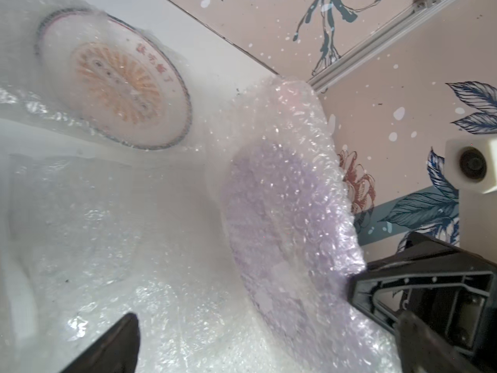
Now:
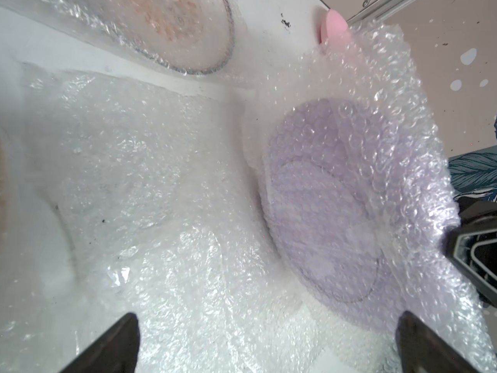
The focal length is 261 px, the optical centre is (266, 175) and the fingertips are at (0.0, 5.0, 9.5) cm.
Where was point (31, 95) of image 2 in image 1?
[16, 179]
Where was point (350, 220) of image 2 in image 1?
[273, 258]
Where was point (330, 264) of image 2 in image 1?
[269, 299]
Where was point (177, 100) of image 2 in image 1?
[139, 173]
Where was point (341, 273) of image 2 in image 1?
[277, 310]
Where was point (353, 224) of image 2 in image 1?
[276, 263]
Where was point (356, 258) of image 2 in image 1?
[282, 296]
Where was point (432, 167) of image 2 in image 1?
[331, 212]
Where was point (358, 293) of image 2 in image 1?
[290, 332]
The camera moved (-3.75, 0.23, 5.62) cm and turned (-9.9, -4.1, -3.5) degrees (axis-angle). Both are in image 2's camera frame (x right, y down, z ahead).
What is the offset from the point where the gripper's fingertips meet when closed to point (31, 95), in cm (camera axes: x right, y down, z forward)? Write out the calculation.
Match in image 1: (16, 179)
Lens distortion: small, but non-square pixels can throw off triangulation
Estimated depth ≈ 17.0 cm
Right of the camera ≈ -15.4 cm
Down from the camera ≈ -4.9 cm
From the fingertips = (right, down, depth) − fingertips = (-15.4, -4.9, 17.0) − (0.0, 5.0, 9.5) = (-15.4, -9.9, 7.5) cm
Between the fingers? no
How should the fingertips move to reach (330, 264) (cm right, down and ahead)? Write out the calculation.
Match in image 1: (269, 299)
Lens distortion: small
Without the rotation = (269, 299) rotated by (9.9, 4.1, 3.5) degrees = (281, 248)
Parallax in x = 281 − 330 = -49 px
Pixels from centre = 281 − 266 = 15 px
Depth = (focal length × move right − pixels from centre × move ahead) ÷ parallax = (261 × (-3.75) − 15 × 5.62) ÷ (-49) = (-978.75 − 84.3) ÷ (-49) = -1063.05 ÷ (-49) = 21.7 cm
Right of the camera ≈ 5.3 cm
Down from the camera ≈ 6.9 cm
From the fingertips = (right, down, depth) − fingertips = (5.3, 6.9, 21.7) − (0.0, 5.0, 9.5) = (5.3, 1.9, 12.2) cm
Between the fingers? no
